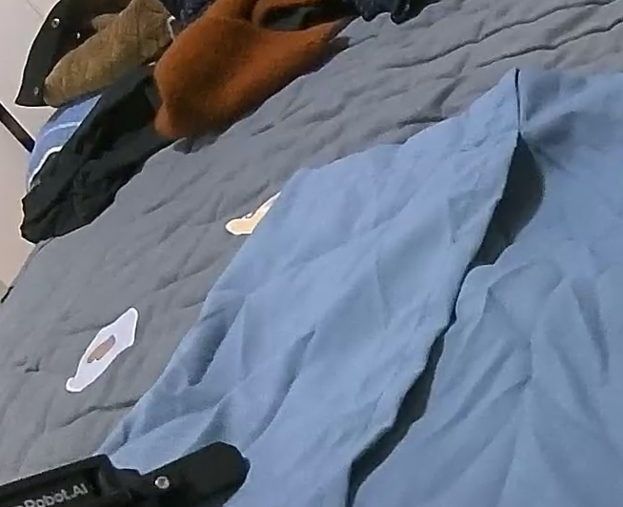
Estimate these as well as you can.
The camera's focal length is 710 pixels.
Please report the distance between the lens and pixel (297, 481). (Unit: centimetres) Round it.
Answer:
23 centimetres.
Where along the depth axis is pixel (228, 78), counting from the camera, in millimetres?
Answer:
672 millimetres.
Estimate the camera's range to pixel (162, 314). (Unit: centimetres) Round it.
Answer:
46 centimetres.
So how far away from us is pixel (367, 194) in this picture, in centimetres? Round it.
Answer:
35 centimetres.
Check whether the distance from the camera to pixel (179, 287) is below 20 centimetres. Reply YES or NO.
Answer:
NO.
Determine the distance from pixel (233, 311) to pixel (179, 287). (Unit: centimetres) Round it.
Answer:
13 centimetres.
